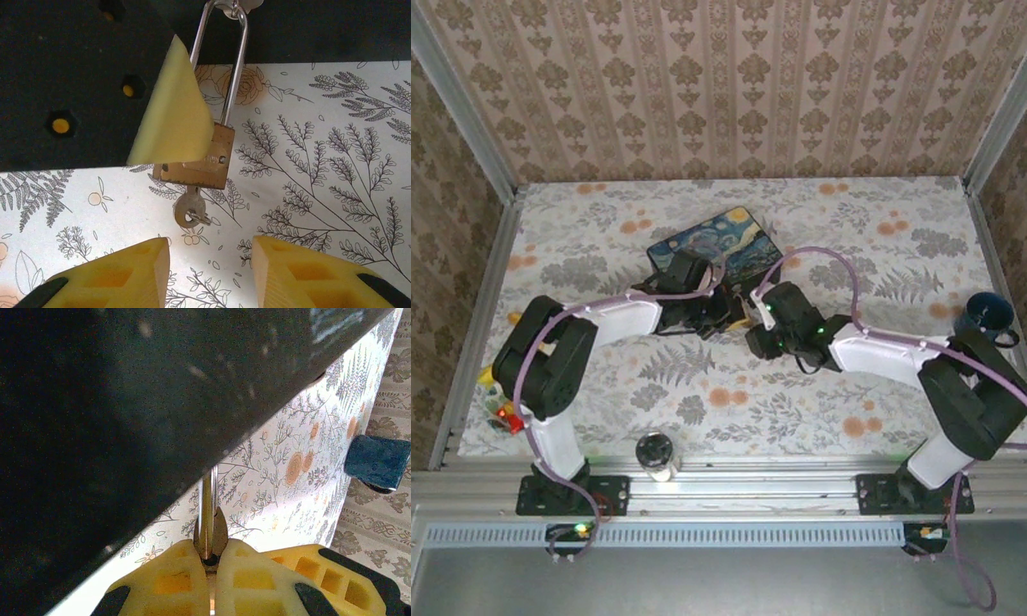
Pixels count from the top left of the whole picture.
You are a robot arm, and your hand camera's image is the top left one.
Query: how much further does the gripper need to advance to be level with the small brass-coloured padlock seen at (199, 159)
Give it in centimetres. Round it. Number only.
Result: 1
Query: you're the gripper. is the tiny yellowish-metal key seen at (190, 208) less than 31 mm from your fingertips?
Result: yes
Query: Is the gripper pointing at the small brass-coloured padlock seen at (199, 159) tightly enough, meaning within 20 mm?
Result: no
